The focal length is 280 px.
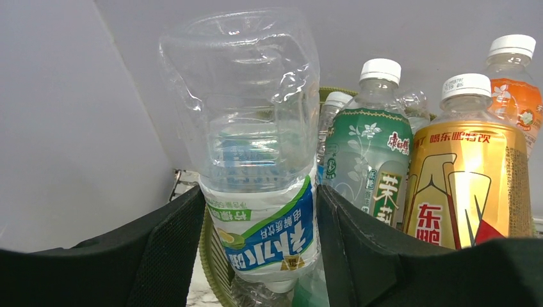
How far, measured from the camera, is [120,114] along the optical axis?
1.287 ft

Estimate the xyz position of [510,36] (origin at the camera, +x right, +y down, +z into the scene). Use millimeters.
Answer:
(199, -102, 232)

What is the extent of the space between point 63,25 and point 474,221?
0.392 metres

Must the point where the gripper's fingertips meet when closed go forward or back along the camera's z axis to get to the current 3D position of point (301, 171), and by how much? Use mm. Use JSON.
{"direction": "back", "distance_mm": 19}

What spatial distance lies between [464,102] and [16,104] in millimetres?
368

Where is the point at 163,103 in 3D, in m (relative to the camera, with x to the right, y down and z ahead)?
(-0.175, -0.085, 0.438)

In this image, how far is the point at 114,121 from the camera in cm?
38.3

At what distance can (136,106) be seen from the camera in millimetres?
430

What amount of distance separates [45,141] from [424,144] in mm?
345

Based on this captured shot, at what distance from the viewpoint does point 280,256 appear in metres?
0.148

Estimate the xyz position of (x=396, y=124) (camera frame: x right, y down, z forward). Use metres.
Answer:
(0.083, -0.022, 0.188)

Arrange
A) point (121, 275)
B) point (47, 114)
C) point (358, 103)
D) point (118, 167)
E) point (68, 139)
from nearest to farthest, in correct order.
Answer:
1. point (121, 275)
2. point (358, 103)
3. point (47, 114)
4. point (68, 139)
5. point (118, 167)

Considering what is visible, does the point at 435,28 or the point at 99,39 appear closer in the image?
the point at 435,28

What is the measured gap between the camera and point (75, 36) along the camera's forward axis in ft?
0.973

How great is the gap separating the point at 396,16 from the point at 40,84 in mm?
356

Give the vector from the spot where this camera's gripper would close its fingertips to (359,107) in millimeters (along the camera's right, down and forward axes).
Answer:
(67, -53, 44)

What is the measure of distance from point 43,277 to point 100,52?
37.0cm

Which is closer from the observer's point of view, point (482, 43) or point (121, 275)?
point (121, 275)

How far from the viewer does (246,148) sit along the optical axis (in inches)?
4.88

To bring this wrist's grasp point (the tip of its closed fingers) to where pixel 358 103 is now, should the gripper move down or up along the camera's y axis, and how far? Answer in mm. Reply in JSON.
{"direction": "up", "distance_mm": 57}

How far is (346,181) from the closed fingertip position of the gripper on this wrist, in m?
0.064

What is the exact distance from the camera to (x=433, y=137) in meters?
0.191

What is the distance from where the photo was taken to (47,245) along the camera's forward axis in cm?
29.4

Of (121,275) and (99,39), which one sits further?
(99,39)

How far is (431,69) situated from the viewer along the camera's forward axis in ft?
1.059

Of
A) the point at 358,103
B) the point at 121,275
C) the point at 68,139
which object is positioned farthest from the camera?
the point at 68,139

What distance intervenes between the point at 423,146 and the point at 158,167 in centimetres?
47.0
